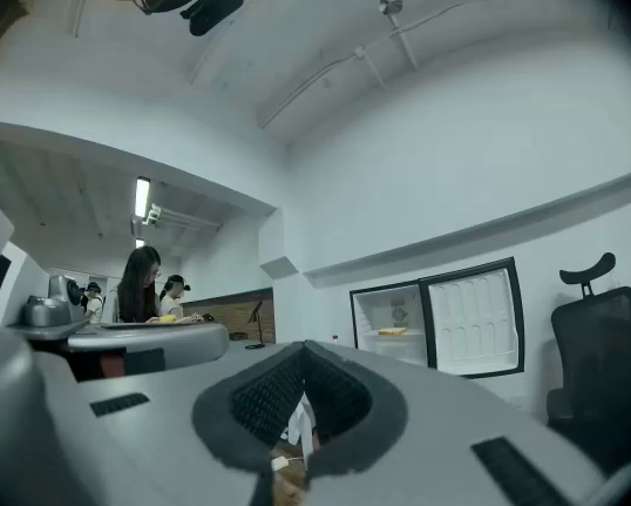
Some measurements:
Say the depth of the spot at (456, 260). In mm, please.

roughly 950 mm

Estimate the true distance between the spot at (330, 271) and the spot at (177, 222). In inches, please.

roughly 113.6 in

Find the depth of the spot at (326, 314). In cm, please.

roughly 147.6 cm

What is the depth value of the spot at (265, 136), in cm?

roughly 175.6 cm

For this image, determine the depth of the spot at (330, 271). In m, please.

roughly 1.535 m

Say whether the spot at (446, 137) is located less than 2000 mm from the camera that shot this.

yes

